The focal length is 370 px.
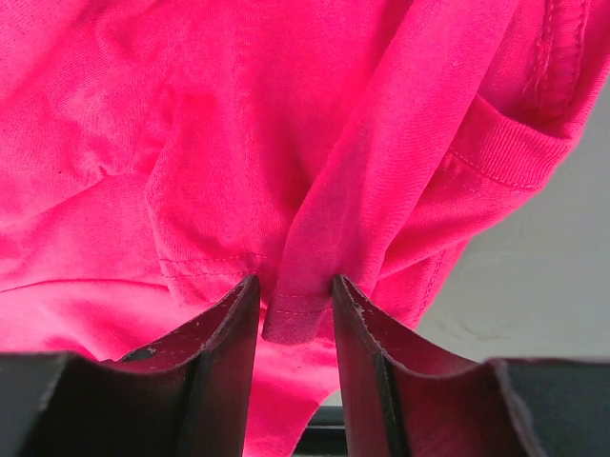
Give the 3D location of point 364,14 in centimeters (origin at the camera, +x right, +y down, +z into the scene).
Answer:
(1.9, -6.8, 11.6)

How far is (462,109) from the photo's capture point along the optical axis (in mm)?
117

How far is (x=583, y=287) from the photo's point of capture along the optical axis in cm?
15.7

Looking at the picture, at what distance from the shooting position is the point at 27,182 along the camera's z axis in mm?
143

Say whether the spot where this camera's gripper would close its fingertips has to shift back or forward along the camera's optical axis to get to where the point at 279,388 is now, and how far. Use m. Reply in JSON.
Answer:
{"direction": "forward", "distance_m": 0.035}

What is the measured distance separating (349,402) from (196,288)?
0.080 metres

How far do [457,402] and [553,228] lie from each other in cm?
13.5

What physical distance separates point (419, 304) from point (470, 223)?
0.042 meters

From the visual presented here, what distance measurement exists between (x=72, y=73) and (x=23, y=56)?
0.013 meters

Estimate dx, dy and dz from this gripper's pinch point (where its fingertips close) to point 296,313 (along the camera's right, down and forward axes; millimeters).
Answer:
(0, 13, 2)

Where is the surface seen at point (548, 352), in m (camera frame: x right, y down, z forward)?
(0.114, 0.057, 0.173)

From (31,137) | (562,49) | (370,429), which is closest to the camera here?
(370,429)

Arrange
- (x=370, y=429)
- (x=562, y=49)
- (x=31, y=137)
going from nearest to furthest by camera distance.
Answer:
(x=370, y=429) → (x=562, y=49) → (x=31, y=137)

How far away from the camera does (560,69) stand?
0.375 ft

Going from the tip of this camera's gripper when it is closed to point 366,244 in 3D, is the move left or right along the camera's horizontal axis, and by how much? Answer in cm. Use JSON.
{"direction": "right", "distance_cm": 2.6}

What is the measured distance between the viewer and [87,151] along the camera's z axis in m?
0.136

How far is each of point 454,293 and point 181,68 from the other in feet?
0.460

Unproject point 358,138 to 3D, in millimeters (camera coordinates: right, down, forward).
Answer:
(18, -30, 122)

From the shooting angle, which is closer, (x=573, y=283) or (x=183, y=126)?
(x=183, y=126)

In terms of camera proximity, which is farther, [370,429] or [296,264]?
[296,264]

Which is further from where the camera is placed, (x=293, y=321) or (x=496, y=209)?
(x=293, y=321)

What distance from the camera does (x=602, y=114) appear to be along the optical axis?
0.419 ft

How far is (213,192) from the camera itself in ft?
0.461

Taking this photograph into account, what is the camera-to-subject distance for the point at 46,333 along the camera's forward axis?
184mm

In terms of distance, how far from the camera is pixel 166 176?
137 millimetres

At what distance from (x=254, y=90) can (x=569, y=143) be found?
0.325 ft

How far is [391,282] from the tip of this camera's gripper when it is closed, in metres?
0.039
